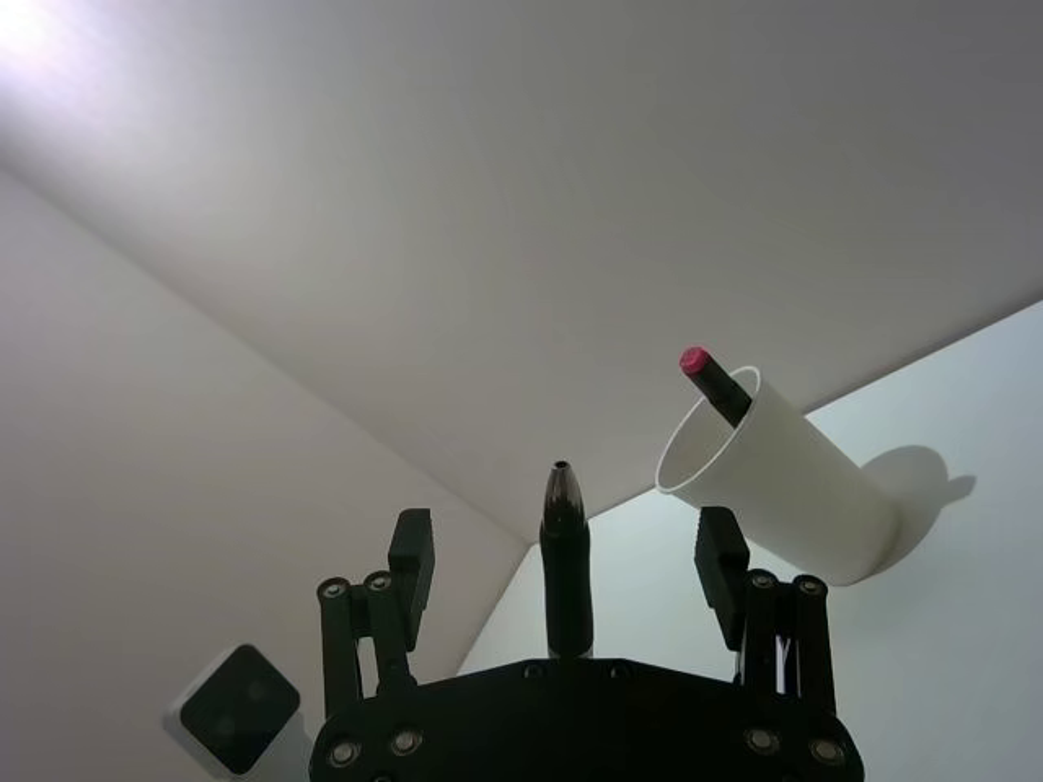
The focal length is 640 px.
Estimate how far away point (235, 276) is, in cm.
89.2
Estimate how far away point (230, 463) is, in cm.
99.2
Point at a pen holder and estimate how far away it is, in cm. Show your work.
Position in the image: (802, 500)
Edge pixels: (753, 540), (815, 429)
Apparent span = √((815 - 753)² + (540 - 429)²) = 127 px
True span ≈ 6.8 cm
Distance = focal length · true span / apparent span = 640 · 6.8 / 127 = 34.3 cm
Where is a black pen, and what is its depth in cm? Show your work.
Position in the image: (563, 530)
Edge pixels: (544, 560), (589, 558)
Apparent span = √((589 - 544)² + (560 - 558)²) = 45 px
True span ≈ 1.1 cm
Distance = focal length · true span / apparent span = 640 · 1.1 / 45 = 15.6 cm
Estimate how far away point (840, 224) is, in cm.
39.5
